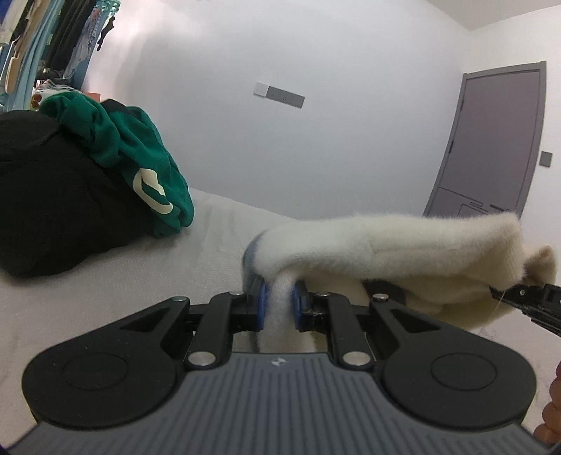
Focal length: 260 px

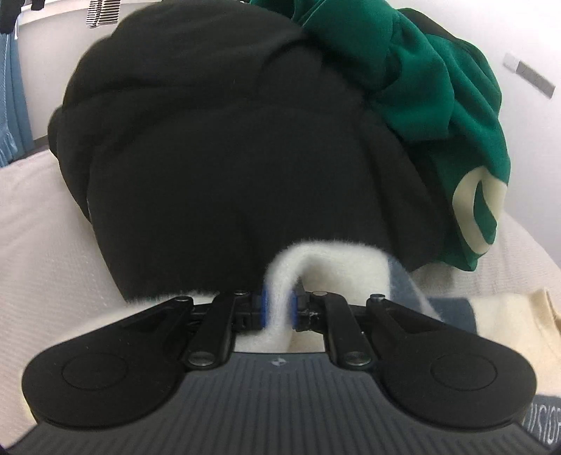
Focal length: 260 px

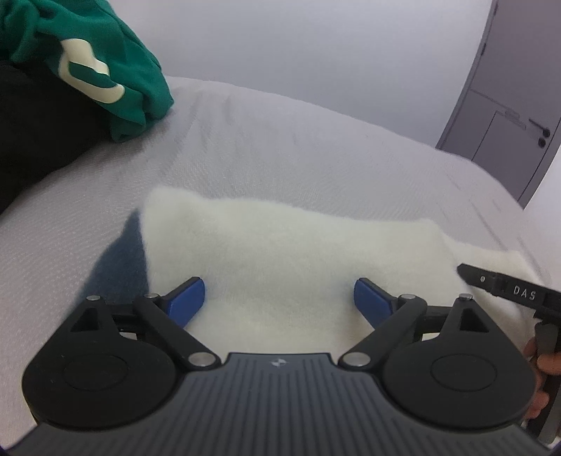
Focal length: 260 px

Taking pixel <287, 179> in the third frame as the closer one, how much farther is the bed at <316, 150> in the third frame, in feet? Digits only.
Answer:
0.3
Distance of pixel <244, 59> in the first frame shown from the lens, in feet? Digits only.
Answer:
4.9
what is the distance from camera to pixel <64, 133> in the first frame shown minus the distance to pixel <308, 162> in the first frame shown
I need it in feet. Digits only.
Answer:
-4.8
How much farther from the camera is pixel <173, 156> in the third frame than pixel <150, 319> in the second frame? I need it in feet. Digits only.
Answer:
0.7
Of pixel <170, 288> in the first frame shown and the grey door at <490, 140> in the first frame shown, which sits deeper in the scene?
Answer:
grey door at <490, 140> in the first frame shown
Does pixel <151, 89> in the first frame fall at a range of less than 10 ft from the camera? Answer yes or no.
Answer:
yes
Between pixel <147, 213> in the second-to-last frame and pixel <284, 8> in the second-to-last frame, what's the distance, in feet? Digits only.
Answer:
0.9
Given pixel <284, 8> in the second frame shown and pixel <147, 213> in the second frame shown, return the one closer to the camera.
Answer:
pixel <147, 213> in the second frame shown
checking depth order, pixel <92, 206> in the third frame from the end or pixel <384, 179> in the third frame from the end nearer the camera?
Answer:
pixel <92, 206> in the third frame from the end
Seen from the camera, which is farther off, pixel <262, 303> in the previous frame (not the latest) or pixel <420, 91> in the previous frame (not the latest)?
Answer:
pixel <420, 91> in the previous frame (not the latest)
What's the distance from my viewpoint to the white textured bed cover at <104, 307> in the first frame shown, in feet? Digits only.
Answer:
1.0
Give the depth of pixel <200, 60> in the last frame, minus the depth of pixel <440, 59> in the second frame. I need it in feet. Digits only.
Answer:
3.6
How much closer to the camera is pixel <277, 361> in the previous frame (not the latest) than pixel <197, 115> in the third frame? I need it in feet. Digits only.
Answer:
1.1
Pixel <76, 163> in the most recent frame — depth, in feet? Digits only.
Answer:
0.8
